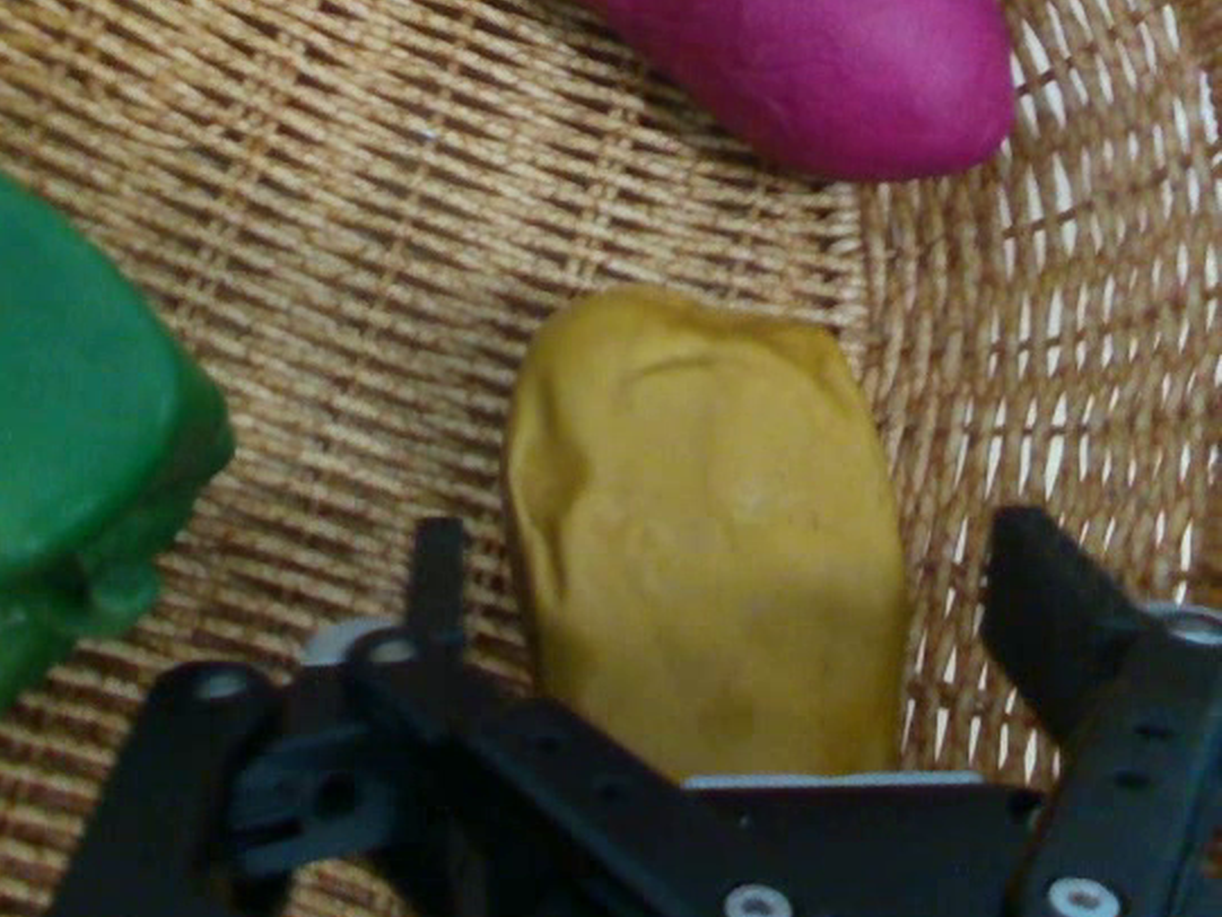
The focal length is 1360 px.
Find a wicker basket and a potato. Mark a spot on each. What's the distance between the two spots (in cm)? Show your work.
Wicker basket: pixel (360, 150), depth ≈ 24.2 cm
Potato: pixel (696, 488), depth ≈ 18.0 cm
Gap across the image ≈ 7.6 cm
Depth gap = 24.2 − 18.0 = 6.2 cm
Distance = √(gap across the image² + depth gap²) = √(7.6² + 6.2²) = 9.8 cm
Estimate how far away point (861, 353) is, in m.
0.243
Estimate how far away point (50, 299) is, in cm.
16.5
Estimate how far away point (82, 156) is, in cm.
23.4
